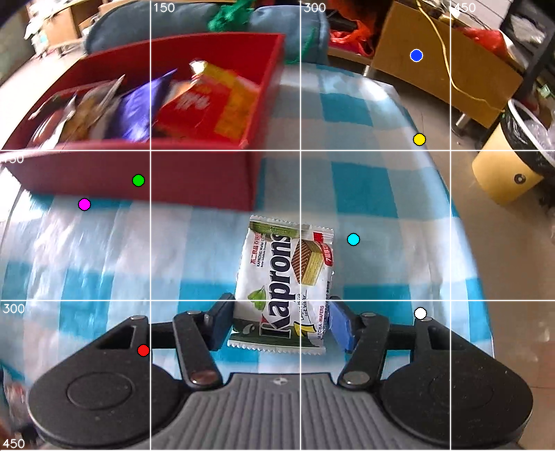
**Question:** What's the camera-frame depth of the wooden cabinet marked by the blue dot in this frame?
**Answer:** ~494 mm

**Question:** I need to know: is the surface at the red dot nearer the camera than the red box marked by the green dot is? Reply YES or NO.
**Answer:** YES

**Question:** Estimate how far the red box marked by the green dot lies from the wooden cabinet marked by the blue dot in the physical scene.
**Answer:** ~740 mm

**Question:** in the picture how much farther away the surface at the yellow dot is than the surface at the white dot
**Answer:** ~62 mm

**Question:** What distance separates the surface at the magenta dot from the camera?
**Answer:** ~186 mm

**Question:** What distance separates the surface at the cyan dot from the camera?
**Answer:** ~188 mm

